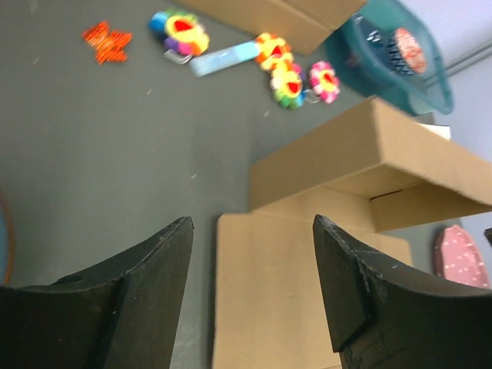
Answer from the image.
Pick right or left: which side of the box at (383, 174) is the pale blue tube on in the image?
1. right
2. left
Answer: 2
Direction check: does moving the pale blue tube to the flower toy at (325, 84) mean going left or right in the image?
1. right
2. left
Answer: 1
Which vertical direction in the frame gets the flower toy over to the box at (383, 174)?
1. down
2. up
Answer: 1
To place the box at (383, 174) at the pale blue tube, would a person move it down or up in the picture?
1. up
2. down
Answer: 1
